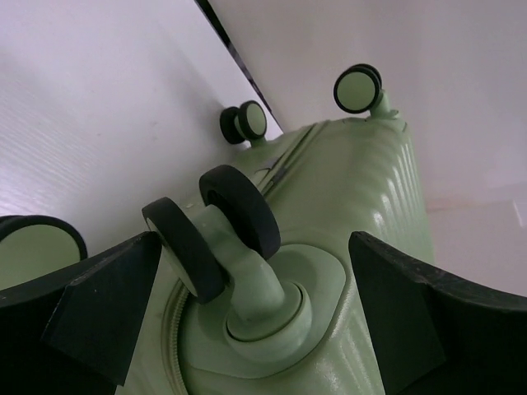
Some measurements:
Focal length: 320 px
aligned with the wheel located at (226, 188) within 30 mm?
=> Yes
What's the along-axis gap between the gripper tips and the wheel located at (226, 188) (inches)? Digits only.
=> 0.7
